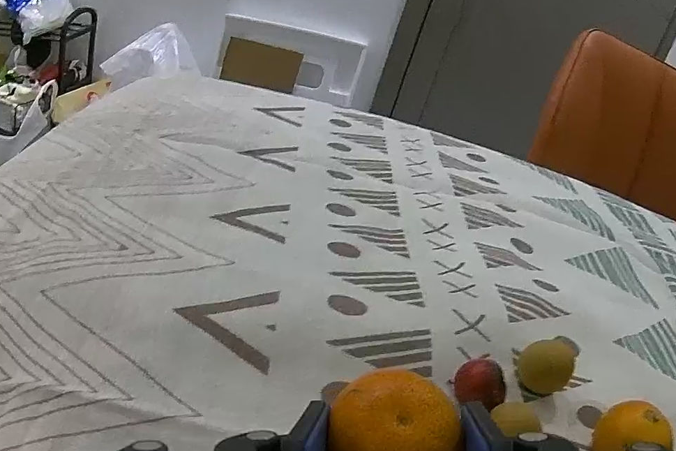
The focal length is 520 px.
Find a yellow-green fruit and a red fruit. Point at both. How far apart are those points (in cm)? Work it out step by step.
Yellow-green fruit: at (545, 364), depth ≈ 23.5 cm
Red fruit: at (479, 380), depth ≈ 21.3 cm
Difference in the image plane ≈ 3.5 cm
Depth difference = 23.5 - 21.3 = 2.2 cm
Total distance = √(difference in the image plane² + depth difference²) = √(3.5² + 2.2²) = 4.1 cm
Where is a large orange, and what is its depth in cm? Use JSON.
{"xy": [394, 442], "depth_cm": 12.8}
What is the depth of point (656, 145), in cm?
76.4
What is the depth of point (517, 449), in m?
0.107
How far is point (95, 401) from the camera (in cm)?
16.2
